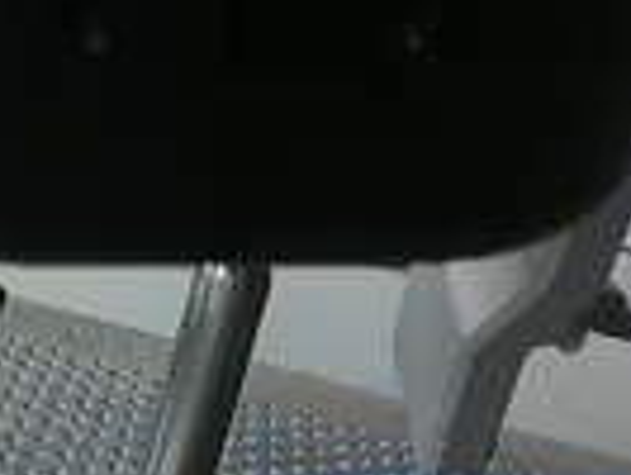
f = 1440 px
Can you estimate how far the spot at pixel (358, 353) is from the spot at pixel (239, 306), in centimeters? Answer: 95.1 centimeters
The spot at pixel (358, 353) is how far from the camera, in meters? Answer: 1.162 meters
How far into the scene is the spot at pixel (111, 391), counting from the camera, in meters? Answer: 0.613 meters
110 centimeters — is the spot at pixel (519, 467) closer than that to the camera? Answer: yes
